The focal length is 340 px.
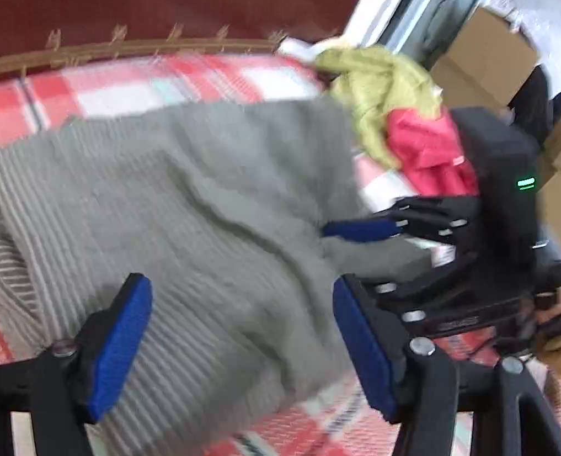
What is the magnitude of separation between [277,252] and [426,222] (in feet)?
0.314

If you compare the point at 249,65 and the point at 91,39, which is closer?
the point at 91,39

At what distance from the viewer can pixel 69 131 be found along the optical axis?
0.513 ft

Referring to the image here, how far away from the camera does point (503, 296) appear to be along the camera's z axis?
14.3 cm

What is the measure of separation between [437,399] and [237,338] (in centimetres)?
10.0

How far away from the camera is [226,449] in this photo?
0.134 m

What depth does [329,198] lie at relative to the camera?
213mm

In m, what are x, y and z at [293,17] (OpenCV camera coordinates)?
(0.026, -0.312, 0.436)

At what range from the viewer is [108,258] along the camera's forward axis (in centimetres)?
13.7

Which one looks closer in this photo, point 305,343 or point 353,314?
point 353,314

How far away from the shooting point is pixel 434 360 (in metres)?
0.074

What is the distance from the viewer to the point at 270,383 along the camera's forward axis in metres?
0.144

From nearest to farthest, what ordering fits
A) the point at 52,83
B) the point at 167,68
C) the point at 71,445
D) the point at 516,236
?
the point at 71,445, the point at 516,236, the point at 52,83, the point at 167,68

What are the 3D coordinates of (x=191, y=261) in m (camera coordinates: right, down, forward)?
(-0.042, 0.017, 0.158)

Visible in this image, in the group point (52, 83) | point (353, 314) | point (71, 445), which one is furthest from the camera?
point (52, 83)

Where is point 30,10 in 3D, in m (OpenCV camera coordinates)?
(-0.208, -0.183, 0.183)

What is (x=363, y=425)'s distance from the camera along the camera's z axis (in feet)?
0.556

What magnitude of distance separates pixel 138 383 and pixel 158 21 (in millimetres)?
343

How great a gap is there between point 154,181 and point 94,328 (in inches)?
4.17

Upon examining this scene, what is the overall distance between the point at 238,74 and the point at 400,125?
0.695ft

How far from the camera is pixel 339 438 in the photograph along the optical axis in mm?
159

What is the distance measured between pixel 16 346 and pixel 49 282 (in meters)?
0.041

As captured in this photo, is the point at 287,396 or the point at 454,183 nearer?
the point at 287,396
